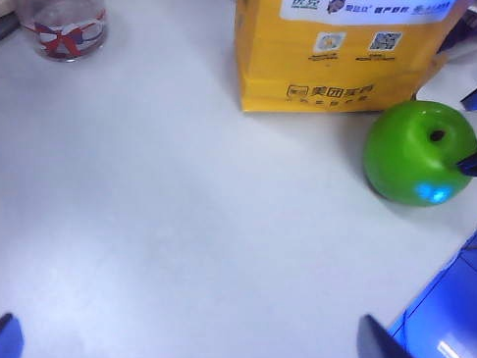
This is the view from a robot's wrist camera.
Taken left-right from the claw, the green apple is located 14 centimetres right.
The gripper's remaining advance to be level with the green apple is 21 centimetres.
